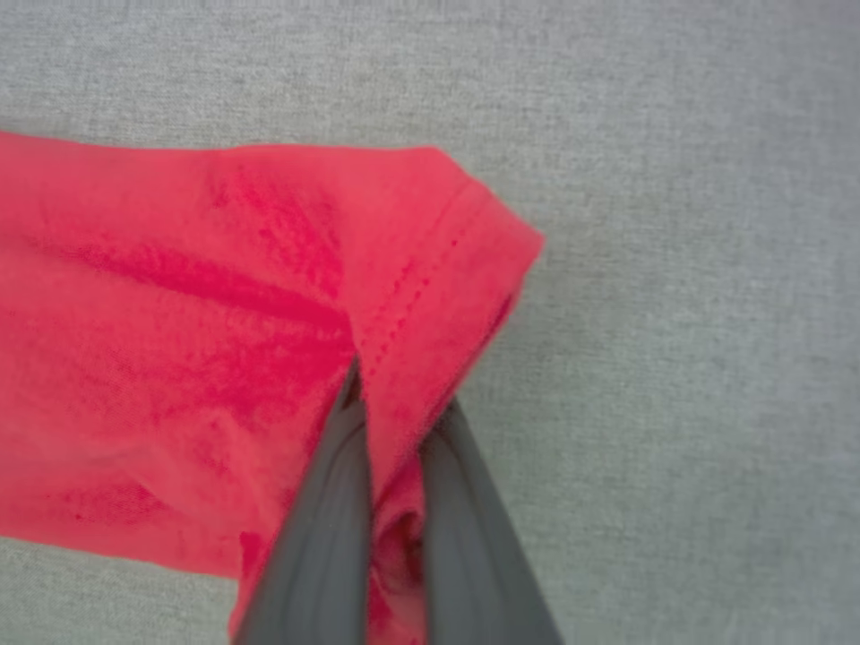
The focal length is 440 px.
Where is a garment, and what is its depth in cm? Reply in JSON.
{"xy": [105, 307], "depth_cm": 13.9}
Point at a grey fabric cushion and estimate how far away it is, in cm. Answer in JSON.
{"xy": [714, 392], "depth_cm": 13.2}
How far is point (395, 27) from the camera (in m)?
0.143
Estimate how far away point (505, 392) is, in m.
0.135
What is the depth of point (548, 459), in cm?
13.3
